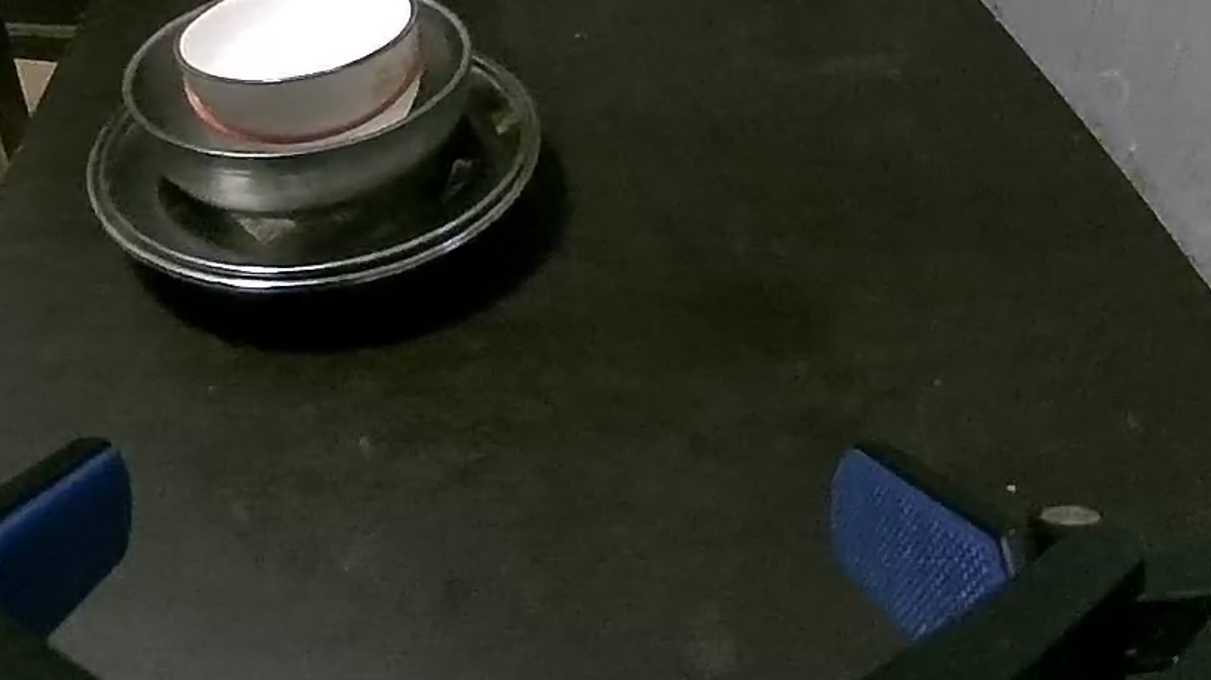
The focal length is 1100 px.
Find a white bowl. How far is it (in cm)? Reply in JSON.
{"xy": [289, 61], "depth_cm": 36.4}
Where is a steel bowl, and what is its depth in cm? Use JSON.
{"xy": [240, 175], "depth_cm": 35.6}
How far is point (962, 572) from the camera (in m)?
0.094
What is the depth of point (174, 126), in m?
0.371
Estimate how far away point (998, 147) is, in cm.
43.8
